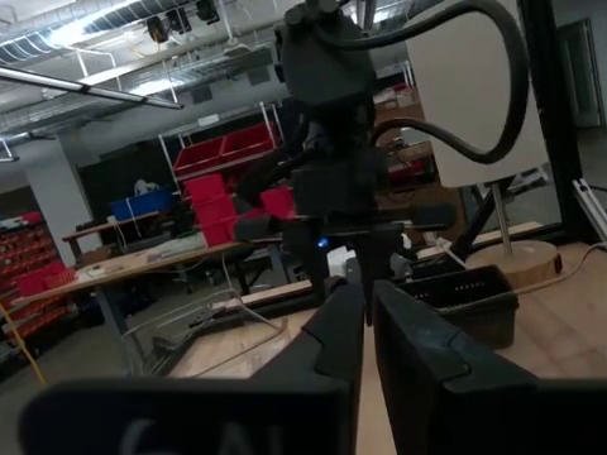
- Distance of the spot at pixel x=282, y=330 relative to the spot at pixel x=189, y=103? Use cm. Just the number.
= 490.0
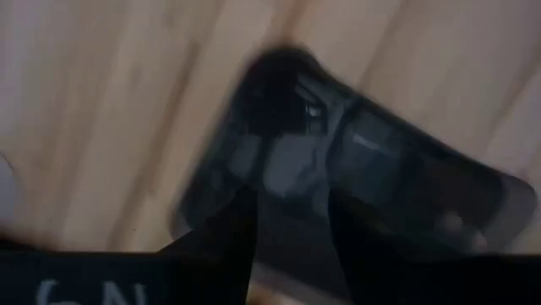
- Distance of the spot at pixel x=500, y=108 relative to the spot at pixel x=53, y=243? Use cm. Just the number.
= 45.3
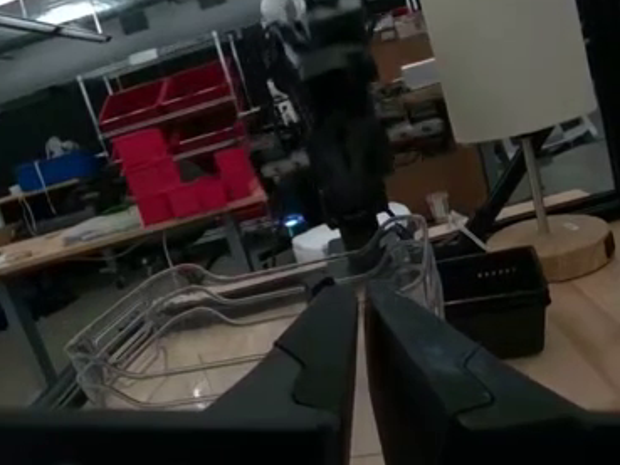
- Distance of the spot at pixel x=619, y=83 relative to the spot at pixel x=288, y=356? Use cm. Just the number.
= 73.7
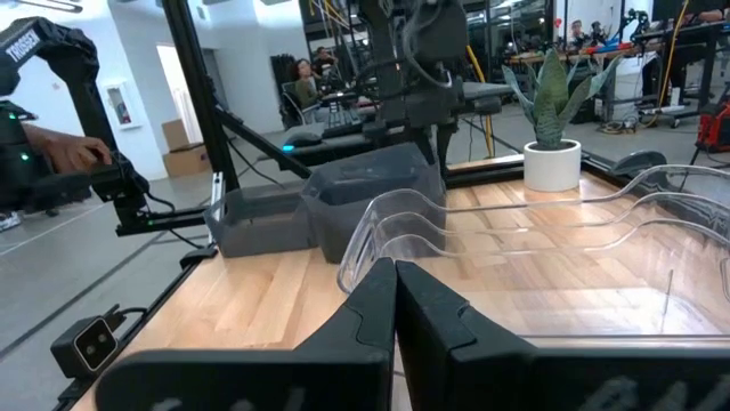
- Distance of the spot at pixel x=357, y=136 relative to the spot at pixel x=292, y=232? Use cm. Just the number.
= 53.6
